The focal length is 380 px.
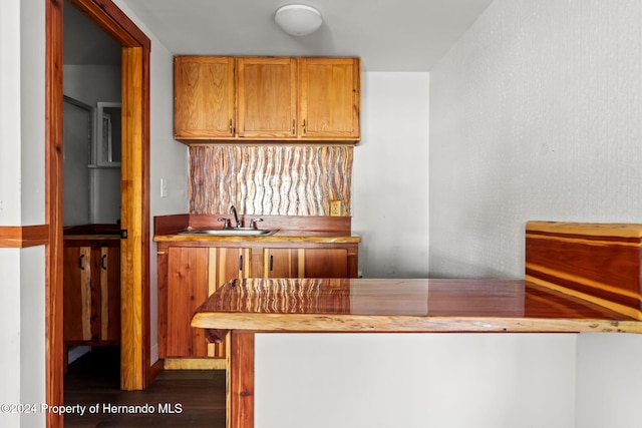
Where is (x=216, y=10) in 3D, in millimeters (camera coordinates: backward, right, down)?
(-2314, -632, -1228)

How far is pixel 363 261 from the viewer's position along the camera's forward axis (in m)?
3.39

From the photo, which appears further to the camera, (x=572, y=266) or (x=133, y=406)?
(x=133, y=406)

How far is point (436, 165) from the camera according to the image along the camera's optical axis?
10.3 ft

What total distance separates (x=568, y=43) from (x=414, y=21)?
46.9 inches

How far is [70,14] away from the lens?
2508 mm

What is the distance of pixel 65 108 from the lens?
3.18 metres

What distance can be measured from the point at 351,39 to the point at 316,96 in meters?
0.49

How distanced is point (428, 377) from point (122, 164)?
2222 millimetres

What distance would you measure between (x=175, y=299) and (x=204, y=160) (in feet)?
4.03

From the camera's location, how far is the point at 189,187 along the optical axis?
331cm

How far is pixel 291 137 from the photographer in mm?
2979

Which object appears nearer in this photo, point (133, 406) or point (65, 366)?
point (133, 406)

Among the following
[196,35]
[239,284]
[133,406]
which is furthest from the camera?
[196,35]

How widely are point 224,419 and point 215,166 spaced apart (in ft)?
6.56

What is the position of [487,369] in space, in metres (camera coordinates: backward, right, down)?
(-1.12, 0.49, 0.46)

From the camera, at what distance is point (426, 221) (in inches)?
134

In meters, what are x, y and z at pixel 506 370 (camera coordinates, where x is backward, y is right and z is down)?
(-1.12, 0.54, 0.46)

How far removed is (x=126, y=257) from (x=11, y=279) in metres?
1.05

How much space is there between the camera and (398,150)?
3.39 m

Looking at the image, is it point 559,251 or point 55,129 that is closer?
point 559,251

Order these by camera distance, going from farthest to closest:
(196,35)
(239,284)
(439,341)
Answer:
(196,35) > (239,284) > (439,341)

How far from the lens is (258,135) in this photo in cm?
297
